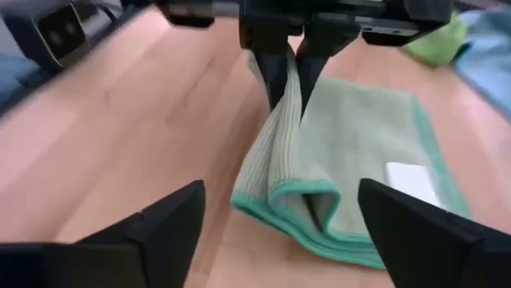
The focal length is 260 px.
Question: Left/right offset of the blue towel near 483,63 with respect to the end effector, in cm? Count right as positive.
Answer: 31.7

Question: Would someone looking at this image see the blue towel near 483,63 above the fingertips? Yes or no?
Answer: Yes.

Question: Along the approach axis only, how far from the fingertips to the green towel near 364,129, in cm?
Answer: 13.4

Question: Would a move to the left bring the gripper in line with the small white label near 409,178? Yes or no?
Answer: No.

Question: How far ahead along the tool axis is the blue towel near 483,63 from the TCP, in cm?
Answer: 29.4

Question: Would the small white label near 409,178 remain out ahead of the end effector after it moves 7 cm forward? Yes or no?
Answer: Yes.

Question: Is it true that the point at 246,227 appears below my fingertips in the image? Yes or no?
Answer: Yes.

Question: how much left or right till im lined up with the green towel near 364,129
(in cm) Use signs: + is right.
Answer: 8.9

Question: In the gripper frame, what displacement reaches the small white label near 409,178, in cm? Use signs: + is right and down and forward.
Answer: 11.8, 4.8, 9.8

